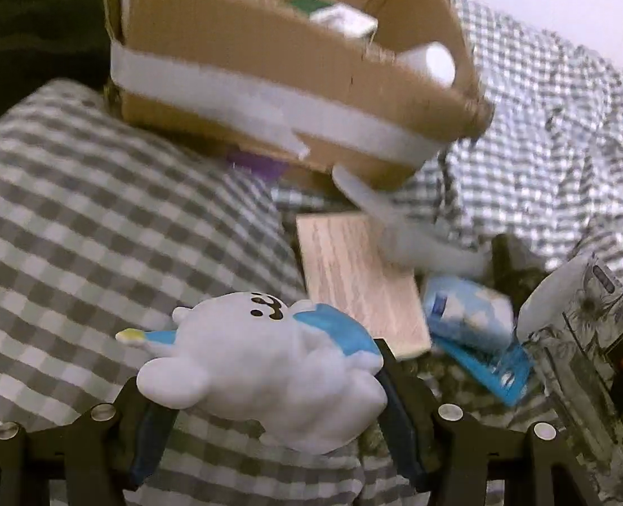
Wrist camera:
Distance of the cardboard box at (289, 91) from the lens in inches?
Around 5.9 in.
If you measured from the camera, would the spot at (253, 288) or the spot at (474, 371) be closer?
The spot at (253, 288).
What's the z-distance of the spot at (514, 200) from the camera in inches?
Around 10.7 in.
